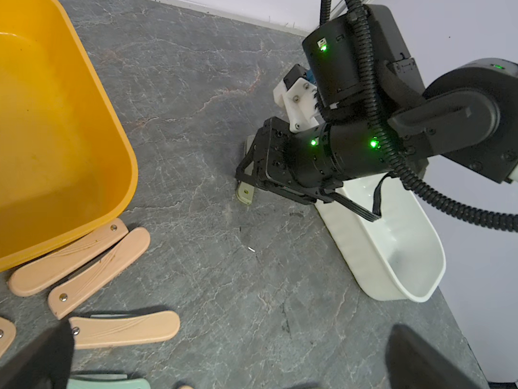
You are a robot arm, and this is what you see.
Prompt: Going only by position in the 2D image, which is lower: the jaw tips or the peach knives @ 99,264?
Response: the jaw tips

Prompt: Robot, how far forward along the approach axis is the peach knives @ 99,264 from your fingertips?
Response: around 15.4 centimeters

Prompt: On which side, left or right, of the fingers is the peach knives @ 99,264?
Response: left

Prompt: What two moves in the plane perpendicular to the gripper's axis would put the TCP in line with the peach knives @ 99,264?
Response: 10.6 centimeters to the left, 11.5 centimeters down

